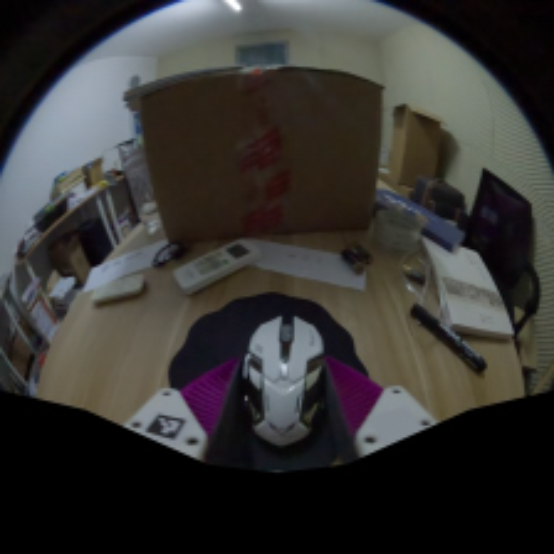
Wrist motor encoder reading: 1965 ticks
Prompt: How far into the scene is point x=300, y=213, counting from the camera, in cm? Tell me briefly.
Response: 38.1 cm or so.

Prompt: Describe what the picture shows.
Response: A fisheye view from a gripper shows a white mouse between its jaws over a dark round mat, with a remote control, papers, a black marker and a big cardboard box on a wooden table.

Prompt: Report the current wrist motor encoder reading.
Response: The wrist motor encoder reads 1965 ticks.

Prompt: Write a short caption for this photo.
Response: A gripper reaches around a white computer mouse on a cluttered wooden desk.

Prompt: Quick check: how far is the wooden table at x=149, y=347 from the white remote-like bar at x=213, y=255, in cm? Answer in a sentence.
Response: My estimate is 17.4 cm.

Prompt: how far away is point x=110, y=288 from point x=273, y=129
(Unit: cm) Answer in a sentence.
Response: They're about 37.7 cm apart.

Prompt: Figure out the depth difference between the point at x=310, y=263 and the closer wooden table at x=149, y=347
(Unit: cm) Answer in a sentence.
Response: The gap is 11.4 cm.

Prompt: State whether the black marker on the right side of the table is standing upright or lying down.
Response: Lying down

